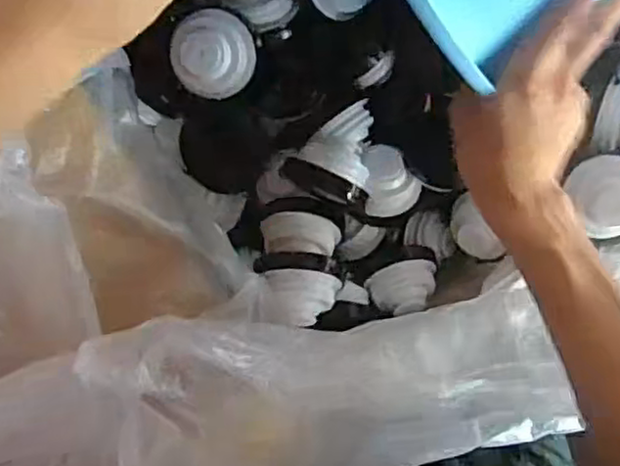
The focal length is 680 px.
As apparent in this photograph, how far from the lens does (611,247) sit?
1.819 ft

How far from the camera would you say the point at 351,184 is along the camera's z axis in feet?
1.834

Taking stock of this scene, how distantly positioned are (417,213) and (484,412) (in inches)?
10.60

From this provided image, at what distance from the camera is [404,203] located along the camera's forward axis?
0.609 meters

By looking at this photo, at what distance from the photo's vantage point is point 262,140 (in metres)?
0.627

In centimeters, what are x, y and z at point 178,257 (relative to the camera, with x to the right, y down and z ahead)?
(-8.6, 1.6, 46.8)

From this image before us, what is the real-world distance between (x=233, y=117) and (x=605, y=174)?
32.4 cm

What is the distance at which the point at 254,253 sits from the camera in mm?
625

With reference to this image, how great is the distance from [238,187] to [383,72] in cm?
17.0

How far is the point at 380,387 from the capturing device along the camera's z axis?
43.3 centimetres

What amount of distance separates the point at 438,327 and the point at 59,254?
24.5cm

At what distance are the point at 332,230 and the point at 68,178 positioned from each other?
0.255 m

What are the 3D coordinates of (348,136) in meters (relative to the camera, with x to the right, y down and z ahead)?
(0.034, -0.084, 0.592)

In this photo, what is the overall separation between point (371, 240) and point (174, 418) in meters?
0.294

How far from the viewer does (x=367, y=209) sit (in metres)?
0.587

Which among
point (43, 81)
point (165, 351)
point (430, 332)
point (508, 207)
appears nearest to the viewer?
point (43, 81)

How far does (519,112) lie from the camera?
41.0 cm

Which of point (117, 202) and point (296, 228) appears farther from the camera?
point (296, 228)

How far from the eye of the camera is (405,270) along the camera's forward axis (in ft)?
2.074

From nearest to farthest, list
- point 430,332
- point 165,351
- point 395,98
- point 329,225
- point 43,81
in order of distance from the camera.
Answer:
point 43,81 → point 165,351 → point 430,332 → point 329,225 → point 395,98

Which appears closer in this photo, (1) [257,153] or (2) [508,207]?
(2) [508,207]

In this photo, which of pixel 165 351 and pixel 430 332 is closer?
pixel 165 351

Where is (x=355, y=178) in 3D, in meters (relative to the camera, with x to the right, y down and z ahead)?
(0.038, -0.045, 0.560)
